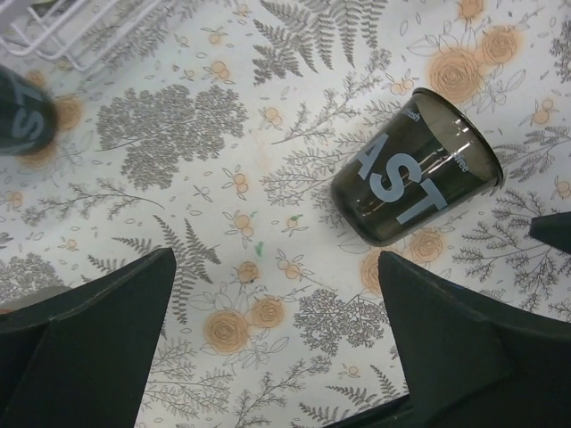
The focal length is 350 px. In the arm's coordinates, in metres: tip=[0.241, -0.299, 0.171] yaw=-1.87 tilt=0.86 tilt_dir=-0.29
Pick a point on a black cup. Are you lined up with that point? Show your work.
Black cup: at (28, 118)
Going straight down, the gripper lands at: (280, 235)
Offset right in the image: about -0.191 m
Offset up in the image: about 0.091 m
Image right, in the arm's axes = (cos(yaw), sin(yaw)) = (cos(-1.87), sin(-1.87)) = (-0.295, -0.956)
Image up, in the arm's axes = (-sin(yaw), cos(yaw)) = (0.956, -0.295)
Move = offset right * image right + offset up * image up = -0.191 * (-0.295, -0.956) + 0.091 * (0.956, -0.295) = (0.143, 0.156) m
New position = tip + move = (0.241, -0.299) + (0.143, 0.156) = (0.384, -0.143) m
Length of the move = sqrt(0.143^2 + 0.156^2) = 0.212 m
Lined up (within 0.02 m)? 0.212 >= 0.02, so no
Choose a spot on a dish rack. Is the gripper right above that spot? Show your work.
Dish rack: at (82, 33)
Going straight down, the gripper lands at: (280, 235)
Offset right in the image: about -0.171 m
Offset up in the image: about 0.173 m
Image right, in the arm's axes = (cos(yaw), sin(yaw)) = (cos(-1.87), sin(-1.87)) = (-0.295, -0.956)
Image up, in the arm's axes = (-sin(yaw), cos(yaw)) = (0.956, -0.295)
Move = offset right * image right + offset up * image up = -0.171 * (-0.295, -0.956) + 0.173 * (0.956, -0.295) = (0.216, 0.112) m
New position = tip + move = (0.241, -0.299) + (0.216, 0.112) = (0.457, -0.187) m
Length of the move = sqrt(0.216^2 + 0.112^2) = 0.243 m
Lined up (within 0.02 m)? 0.243 >= 0.02, so no
